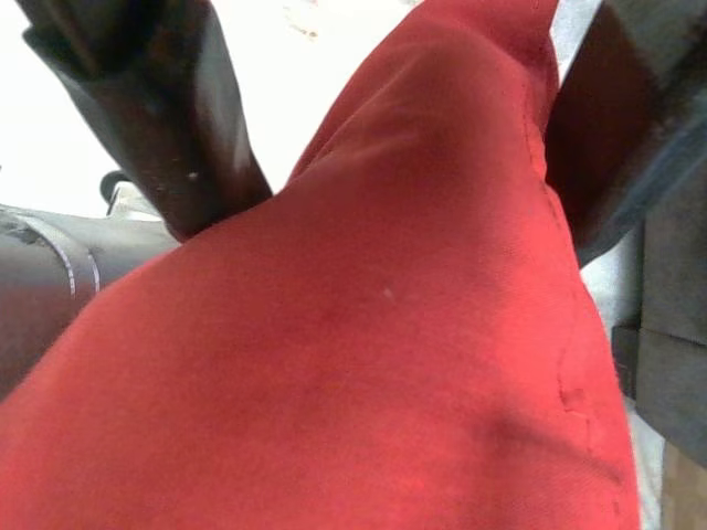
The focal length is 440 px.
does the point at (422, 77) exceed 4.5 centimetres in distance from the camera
yes
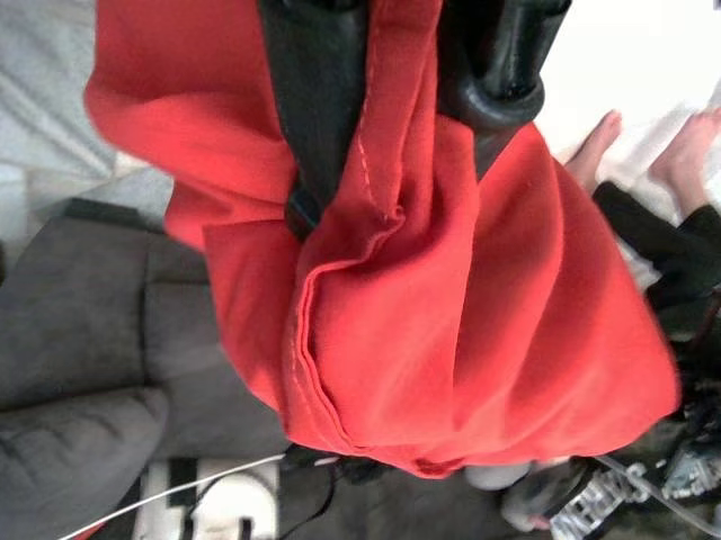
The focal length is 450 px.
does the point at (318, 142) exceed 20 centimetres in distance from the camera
no
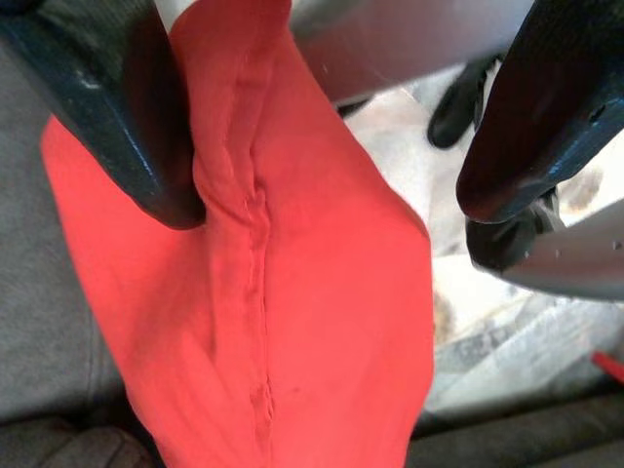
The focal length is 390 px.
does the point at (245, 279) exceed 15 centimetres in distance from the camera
no
